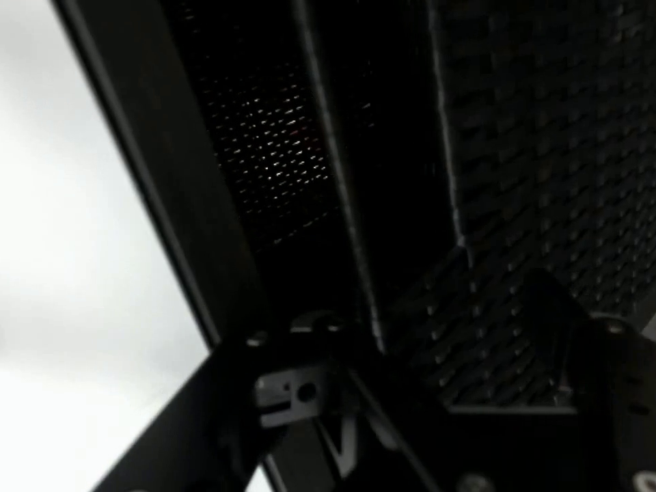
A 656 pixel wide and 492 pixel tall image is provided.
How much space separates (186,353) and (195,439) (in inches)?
1.56

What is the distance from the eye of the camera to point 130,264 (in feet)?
0.36

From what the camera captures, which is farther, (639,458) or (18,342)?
(18,342)

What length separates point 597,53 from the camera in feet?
0.61

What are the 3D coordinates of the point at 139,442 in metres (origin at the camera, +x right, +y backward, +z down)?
(-0.032, -0.086, 0.033)

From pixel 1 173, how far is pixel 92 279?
26 mm

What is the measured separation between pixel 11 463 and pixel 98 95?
0.08 meters

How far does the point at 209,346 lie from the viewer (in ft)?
0.41

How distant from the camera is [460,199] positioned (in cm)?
15.4

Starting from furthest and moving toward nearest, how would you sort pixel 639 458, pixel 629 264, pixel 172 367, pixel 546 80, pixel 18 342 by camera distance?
pixel 629 264 → pixel 546 80 → pixel 172 367 → pixel 18 342 → pixel 639 458

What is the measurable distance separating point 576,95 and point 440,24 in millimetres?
82

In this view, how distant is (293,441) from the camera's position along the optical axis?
0.15 metres

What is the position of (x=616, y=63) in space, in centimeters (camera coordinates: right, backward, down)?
(11.7, -19.9, -7.4)

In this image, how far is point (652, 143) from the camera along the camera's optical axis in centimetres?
24.2

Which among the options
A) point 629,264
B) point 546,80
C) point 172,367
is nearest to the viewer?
point 172,367

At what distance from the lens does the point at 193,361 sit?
125 millimetres

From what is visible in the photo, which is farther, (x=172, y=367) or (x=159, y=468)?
(x=172, y=367)

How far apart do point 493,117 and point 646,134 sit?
0.13m

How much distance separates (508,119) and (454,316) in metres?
0.07

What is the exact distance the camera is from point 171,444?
0.09 m

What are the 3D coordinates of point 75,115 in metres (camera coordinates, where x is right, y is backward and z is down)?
(-0.048, -0.098, -0.025)

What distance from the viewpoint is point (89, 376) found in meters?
0.11
